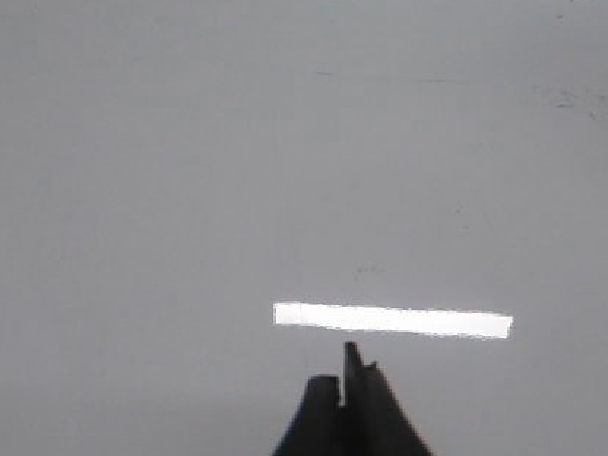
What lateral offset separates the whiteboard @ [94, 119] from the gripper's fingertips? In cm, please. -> Left 12.5 centimetres
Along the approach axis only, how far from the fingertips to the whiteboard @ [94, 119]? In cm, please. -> 25.5 centimetres
